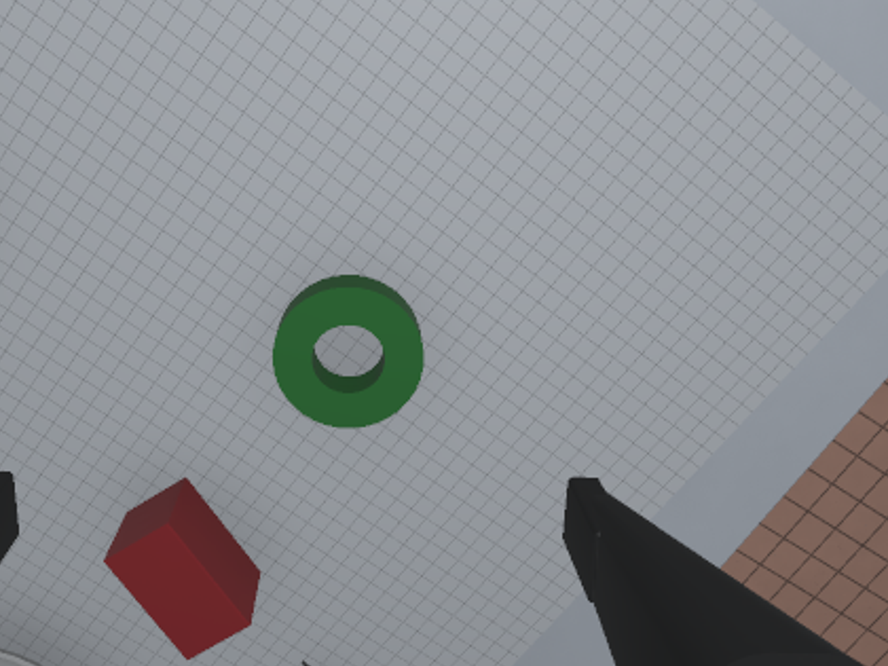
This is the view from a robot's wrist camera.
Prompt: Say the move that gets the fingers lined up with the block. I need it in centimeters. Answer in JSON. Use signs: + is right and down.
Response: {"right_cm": -6.3, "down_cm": 14.2}

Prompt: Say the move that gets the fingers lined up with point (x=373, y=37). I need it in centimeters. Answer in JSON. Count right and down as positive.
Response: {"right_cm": 2.0, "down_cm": -8.5}

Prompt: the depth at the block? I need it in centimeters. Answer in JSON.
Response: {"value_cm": 38.9}

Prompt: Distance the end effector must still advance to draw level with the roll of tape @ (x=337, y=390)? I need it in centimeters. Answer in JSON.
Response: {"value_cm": 21.3}

